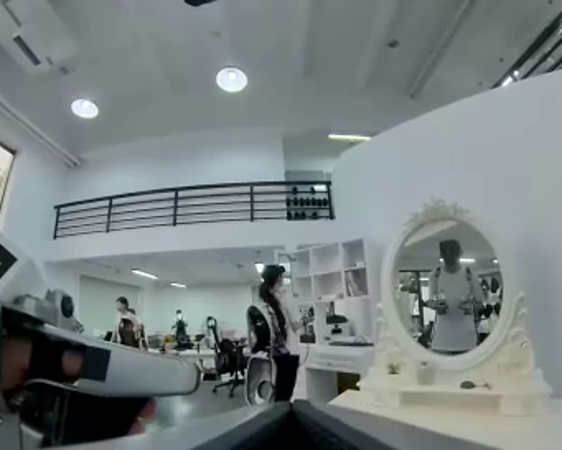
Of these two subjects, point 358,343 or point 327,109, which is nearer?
point 358,343

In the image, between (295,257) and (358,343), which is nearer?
(358,343)

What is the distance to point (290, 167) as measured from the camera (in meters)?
5.35

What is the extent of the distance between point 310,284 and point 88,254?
171.30 inches

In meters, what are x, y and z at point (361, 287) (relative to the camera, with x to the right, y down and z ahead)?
(0.829, 0.622, 2.407)

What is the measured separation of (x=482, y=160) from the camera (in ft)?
3.88

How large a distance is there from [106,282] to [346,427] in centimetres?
662.7

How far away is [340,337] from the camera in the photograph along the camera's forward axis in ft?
8.85

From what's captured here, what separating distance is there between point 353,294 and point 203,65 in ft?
14.92

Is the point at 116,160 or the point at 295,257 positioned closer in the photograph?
the point at 295,257

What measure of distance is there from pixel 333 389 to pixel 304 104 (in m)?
5.21

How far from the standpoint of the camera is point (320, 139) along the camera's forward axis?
5568mm

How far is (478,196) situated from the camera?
119.3 cm

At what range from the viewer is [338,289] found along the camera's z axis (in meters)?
2.59

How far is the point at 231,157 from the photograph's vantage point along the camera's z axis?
16.748 ft

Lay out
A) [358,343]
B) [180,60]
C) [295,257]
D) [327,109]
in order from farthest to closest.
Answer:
[327,109], [180,60], [295,257], [358,343]

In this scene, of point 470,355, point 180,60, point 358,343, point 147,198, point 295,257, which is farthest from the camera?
point 147,198

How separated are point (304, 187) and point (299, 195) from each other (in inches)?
9.30

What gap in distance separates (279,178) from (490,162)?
13.399ft

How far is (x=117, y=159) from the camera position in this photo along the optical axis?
500.1 centimetres

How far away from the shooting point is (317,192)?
15.981ft

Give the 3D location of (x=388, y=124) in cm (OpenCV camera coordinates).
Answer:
(238.1, -235.5, 540.5)

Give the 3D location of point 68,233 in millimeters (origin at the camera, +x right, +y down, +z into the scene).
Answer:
(-4415, -31, 4361)
